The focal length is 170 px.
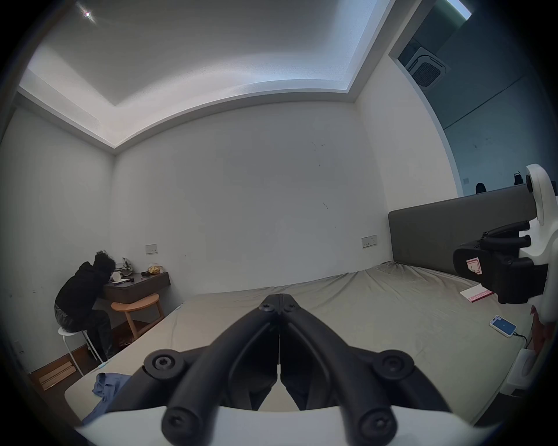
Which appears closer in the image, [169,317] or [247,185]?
[169,317]

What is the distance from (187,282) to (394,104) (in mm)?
2512

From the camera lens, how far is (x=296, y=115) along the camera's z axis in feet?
4.88

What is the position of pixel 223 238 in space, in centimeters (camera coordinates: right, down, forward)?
(-49.7, 13.1, 140.3)

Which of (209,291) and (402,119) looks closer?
(402,119)

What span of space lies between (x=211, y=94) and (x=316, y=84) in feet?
3.88

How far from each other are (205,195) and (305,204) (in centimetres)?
92.1

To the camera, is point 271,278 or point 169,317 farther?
point 271,278

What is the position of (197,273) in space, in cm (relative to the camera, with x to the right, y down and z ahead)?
(-76.9, 46.9, 138.3)

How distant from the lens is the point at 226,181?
4.685 feet

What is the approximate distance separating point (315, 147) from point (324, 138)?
16.3 centimetres

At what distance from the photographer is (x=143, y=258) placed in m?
1.38

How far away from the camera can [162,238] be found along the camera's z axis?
1389 millimetres

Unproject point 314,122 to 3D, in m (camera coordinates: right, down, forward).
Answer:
(0.368, -1.062, 1.490)

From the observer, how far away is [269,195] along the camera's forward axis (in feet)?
4.70

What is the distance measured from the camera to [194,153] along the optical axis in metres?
1.43

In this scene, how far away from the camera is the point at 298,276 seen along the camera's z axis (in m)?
1.40

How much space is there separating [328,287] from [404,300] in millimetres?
600

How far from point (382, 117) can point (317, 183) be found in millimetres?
966

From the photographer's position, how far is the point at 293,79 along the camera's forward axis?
1401 mm

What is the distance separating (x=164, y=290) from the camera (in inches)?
53.74
